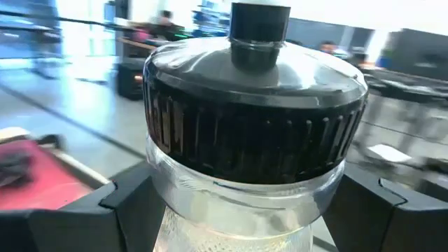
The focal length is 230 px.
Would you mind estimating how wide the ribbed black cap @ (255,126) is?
4.0 cm
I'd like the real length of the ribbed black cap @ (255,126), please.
6.1 cm
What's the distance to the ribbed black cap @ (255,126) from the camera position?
5.6 cm
